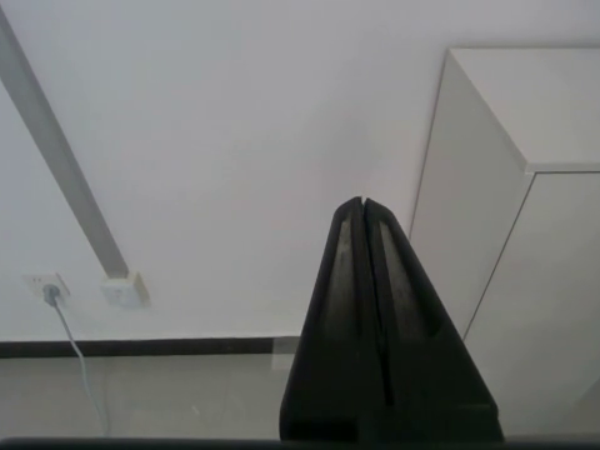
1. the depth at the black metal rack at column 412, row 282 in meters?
I don't see the black metal rack anywhere in the frame.
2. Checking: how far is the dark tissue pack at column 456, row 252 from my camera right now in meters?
I don't see any dark tissue pack in this image.
